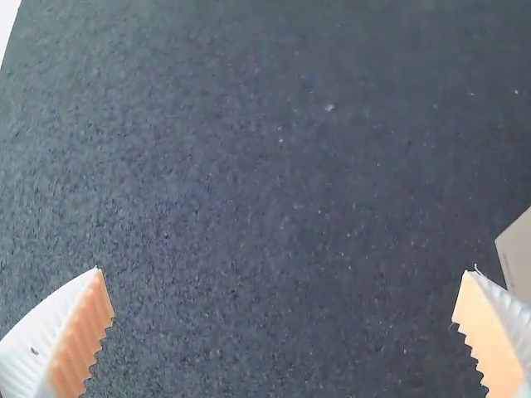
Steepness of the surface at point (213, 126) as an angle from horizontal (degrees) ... 0
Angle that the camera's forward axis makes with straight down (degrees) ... 21
